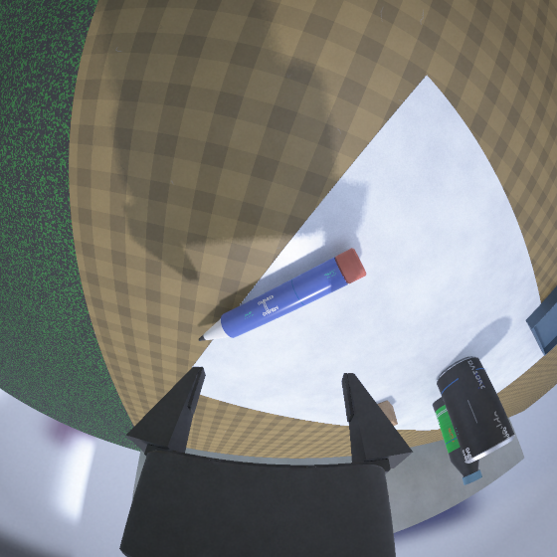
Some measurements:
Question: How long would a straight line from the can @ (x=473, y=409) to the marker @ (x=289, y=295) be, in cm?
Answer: 24.8 centimetres.

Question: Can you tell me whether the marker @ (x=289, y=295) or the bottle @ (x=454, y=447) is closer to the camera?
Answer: The marker.

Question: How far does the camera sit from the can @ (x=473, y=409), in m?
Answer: 0.190 metres.

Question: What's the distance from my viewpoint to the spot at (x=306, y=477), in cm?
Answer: 6.3 centimetres.

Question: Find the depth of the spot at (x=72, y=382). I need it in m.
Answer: 1.579 metres.

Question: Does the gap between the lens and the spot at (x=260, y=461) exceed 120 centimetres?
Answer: No.

